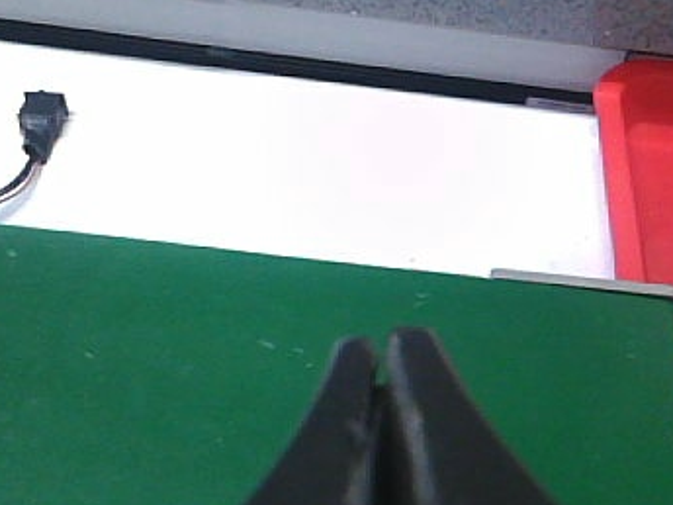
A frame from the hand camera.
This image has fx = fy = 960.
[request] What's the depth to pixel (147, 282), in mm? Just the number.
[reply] 367
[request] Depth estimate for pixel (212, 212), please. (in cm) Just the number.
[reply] 48.0
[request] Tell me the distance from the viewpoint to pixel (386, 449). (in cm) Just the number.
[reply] 9.1
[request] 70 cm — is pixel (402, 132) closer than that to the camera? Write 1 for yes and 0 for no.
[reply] 1
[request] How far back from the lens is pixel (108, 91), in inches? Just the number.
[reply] 20.7
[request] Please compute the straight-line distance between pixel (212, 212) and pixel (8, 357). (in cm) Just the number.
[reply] 15.3
